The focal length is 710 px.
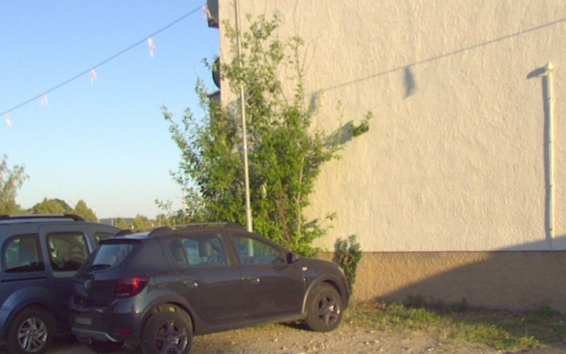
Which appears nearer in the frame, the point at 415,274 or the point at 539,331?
the point at 539,331

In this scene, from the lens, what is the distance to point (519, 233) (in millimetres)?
10333

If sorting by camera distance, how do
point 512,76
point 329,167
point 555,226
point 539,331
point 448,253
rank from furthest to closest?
point 329,167
point 448,253
point 512,76
point 555,226
point 539,331

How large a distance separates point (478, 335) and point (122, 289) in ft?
14.3

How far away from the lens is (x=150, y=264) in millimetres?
8223

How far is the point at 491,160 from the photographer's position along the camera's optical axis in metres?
10.8

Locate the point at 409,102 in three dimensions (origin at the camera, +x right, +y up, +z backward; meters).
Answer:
(2.15, 1.22, -12.24)

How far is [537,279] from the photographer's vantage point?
1005 centimetres

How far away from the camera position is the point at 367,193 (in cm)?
1309

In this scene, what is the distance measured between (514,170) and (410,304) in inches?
114

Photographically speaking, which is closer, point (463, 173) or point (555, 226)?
point (555, 226)

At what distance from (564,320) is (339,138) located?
19.2 feet

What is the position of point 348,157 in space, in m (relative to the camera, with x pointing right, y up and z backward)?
(1.25, 0.35, -13.58)

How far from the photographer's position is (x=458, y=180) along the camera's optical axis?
11320mm

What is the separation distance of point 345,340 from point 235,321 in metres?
1.44

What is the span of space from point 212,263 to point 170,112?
21.4ft

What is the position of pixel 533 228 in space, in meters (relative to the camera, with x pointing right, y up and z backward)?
(3.56, -0.72, -10.13)

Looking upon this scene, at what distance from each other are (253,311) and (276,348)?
55cm

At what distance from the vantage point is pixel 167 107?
48.3 feet

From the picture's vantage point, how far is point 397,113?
12526 millimetres

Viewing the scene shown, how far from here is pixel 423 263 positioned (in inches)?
469

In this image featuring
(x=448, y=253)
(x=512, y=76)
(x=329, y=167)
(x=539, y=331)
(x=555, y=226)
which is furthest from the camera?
(x=329, y=167)

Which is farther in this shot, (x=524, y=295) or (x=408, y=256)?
(x=408, y=256)
